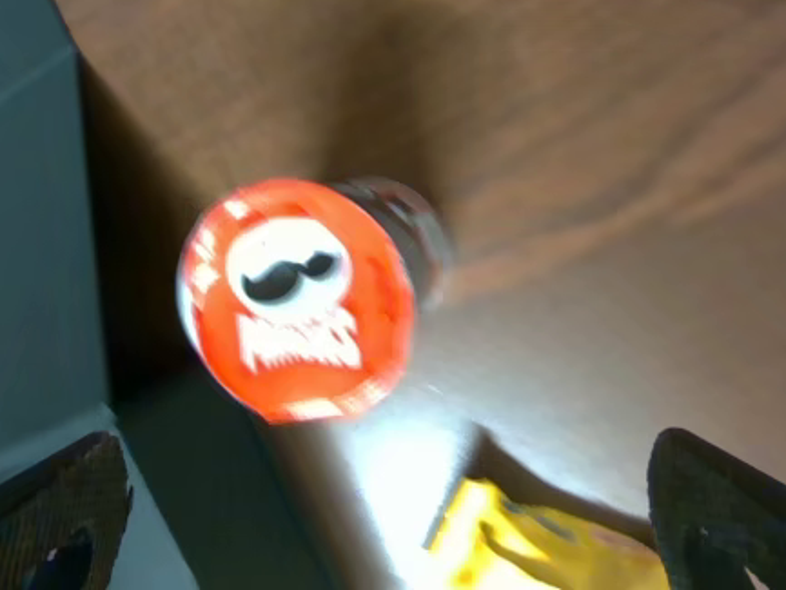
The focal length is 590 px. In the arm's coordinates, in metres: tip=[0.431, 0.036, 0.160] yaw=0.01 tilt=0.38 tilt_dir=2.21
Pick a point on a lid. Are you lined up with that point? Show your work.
Lid: at (294, 289)
Going straight down, the gripper lands at: (471, 295)
Offset right in the picture ≈ -0.041 m
Offset up in the picture ≈ 0.017 m
Picture right, in the arm's axes = (cos(yaw), sin(yaw)) = (cos(0.01), sin(0.01)) = (1.000, 0.010)
Picture up, in the arm's axes = (-sin(yaw), cos(yaw)) = (-0.010, 1.000)
Move = offset right × picture right + offset up × picture up = -0.041 × (1.000, 0.010) + 0.017 × (-0.010, 1.000) = (-0.041, 0.017) m
New position = tip + move = (0.431, 0.036) + (-0.041, 0.017) = (0.390, 0.053) m
Length of the move = √((-0.041)² + 0.017²) = 0.044 m
Lined up (within 0.02 m)? 0.044 ≥ 0.02, so no
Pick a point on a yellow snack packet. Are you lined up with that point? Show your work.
Yellow snack packet: at (507, 545)
Going straight down, the gripper lands at: (471, 295)
Offset right in the picture ≈ 0.020 m
Offset up in the picture ≈ -0.107 m
Picture right, in the arm's axes = (cos(yaw), sin(yaw)) = (cos(0.01), sin(0.01)) = (1.000, 0.010)
Picture up, in the arm's axes = (-sin(yaw), cos(yaw)) = (-0.010, 1.000)
Move = offset right × picture right + offset up × picture up = 0.020 × (1.000, 0.010) + (-0.107) × (-0.010, 1.000) = (0.021, -0.107) m
New position = tip + move = (0.431, 0.036) + (0.021, -0.107) = (0.452, -0.071) m
Length of the move = √(0.021² + (-0.107)²) = 0.109 m
Lined up (within 0.02 m)? 0.109 ≥ 0.02, so no
